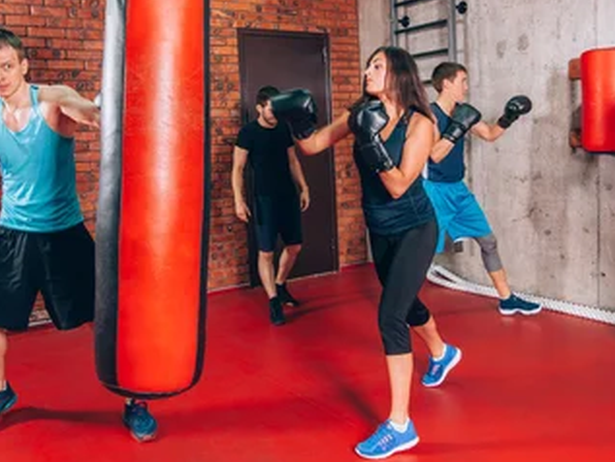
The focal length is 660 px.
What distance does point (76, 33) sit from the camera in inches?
183

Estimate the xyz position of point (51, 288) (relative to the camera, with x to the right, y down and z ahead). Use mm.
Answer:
(-1042, 230, 2765)

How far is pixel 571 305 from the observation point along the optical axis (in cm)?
424

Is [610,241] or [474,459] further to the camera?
[610,241]

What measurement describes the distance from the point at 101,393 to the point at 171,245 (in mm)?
1694

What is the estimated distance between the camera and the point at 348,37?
5.94m

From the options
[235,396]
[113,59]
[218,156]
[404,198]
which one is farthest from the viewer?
[218,156]

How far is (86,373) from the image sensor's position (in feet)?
12.0

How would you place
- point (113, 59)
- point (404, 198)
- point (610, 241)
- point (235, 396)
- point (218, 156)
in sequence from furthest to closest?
point (218, 156) → point (610, 241) → point (235, 396) → point (404, 198) → point (113, 59)

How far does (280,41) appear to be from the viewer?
5556 mm

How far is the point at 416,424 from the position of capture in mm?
2772

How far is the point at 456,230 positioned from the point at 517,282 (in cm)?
91

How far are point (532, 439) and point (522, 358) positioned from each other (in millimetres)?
954

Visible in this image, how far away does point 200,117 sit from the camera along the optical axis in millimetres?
1951

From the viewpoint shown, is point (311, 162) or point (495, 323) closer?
point (495, 323)

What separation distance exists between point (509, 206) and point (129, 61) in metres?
3.48

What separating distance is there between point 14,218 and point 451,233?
2510 mm

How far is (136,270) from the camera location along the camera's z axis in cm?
196

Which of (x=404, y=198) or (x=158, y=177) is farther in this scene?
(x=404, y=198)

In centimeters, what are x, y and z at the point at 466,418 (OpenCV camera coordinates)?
(67, 78, 280)

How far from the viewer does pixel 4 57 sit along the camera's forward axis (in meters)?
2.58

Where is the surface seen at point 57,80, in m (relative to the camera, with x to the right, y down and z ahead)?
(-1.73, -1.05, 4.61)

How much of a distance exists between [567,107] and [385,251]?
241cm
